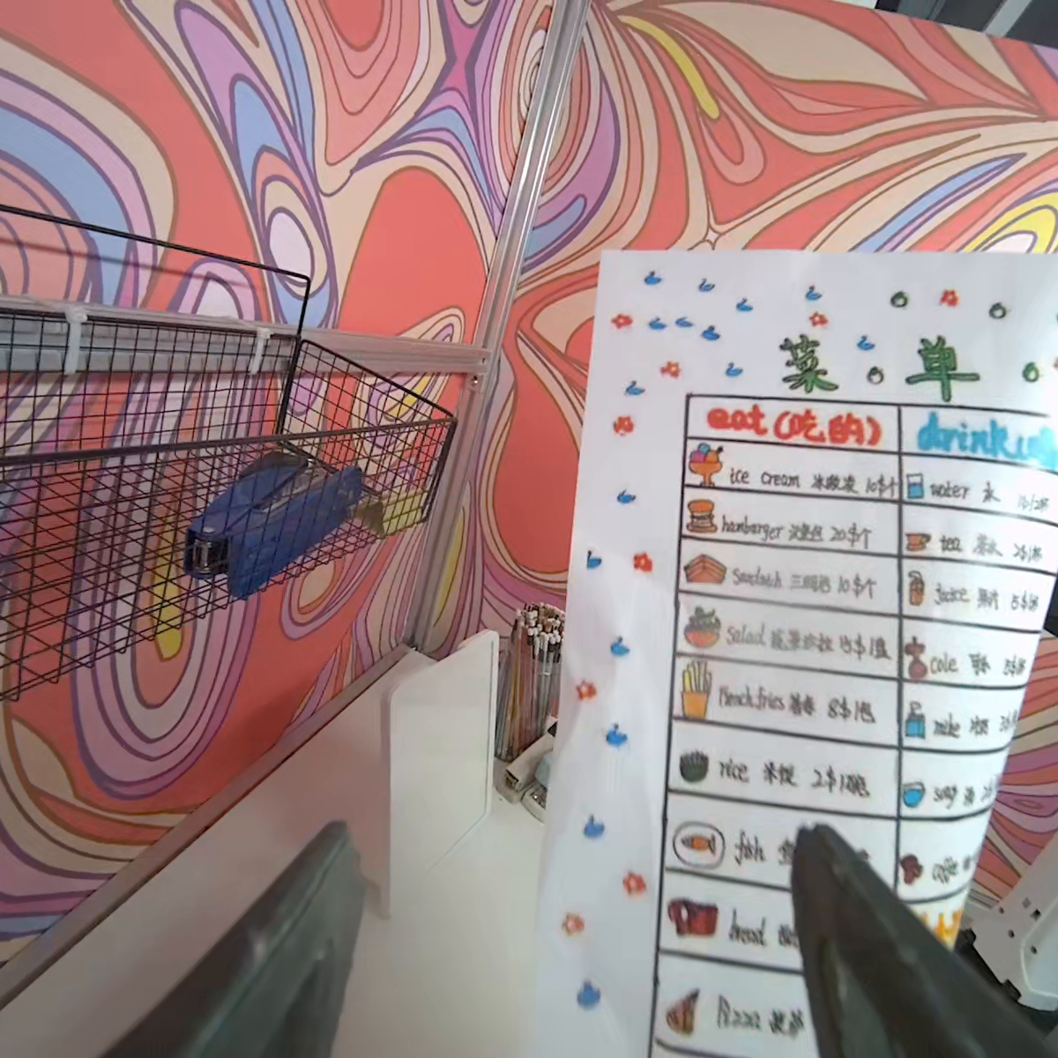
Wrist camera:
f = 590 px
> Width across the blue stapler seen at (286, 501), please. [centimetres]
6.2
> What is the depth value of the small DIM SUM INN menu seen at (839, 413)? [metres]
0.190
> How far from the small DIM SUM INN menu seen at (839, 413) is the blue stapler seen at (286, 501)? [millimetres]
302
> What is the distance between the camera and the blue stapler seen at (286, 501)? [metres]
0.351
